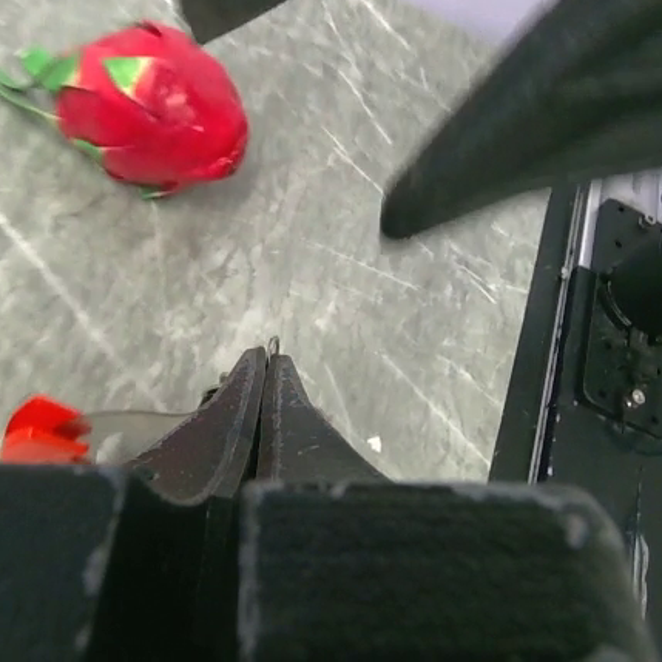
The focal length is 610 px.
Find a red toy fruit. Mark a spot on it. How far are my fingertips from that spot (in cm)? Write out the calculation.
Where the fingertips would meet: pixel (270, 367), depth ≈ 14.9 cm
Red toy fruit: pixel (136, 97), depth ≈ 31.9 cm
Forward = object depth - fingertip depth = 31.9 - 14.9 = 17.0 cm
Right of the fingertips ≈ -7.8 cm
Down from the fingertips ≈ -12.2 cm
Distance = sqrt(forward^2 + right^2 + down^2) = sqrt(17.0^2 + (-7.8)^2 + (-12.2)^2) = 22.3 cm
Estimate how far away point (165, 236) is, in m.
0.38
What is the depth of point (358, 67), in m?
0.51
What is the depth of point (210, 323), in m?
0.36
